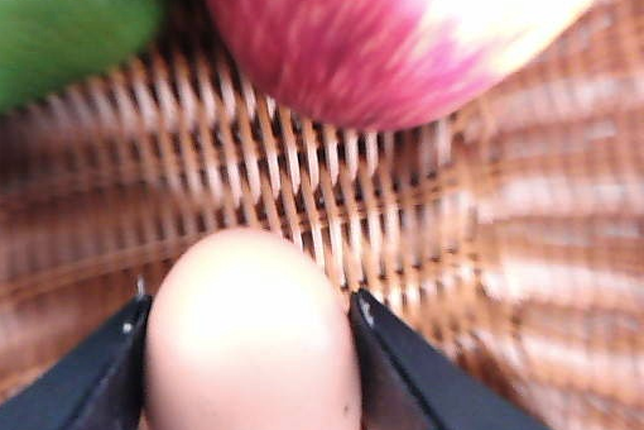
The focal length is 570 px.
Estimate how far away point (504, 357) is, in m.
0.156
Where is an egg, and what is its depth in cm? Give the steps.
Pixel: (253, 381)
Endpoints: (145, 352), (354, 352)
Span in pixels = 354 - 145 = 209 px
Actual span ≈ 3.9 cm
Depth = focal length * actual span / span in pixels = 570 * 3.9 / 209 = 10.6 cm
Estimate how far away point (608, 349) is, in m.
0.131
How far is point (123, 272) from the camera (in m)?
0.149
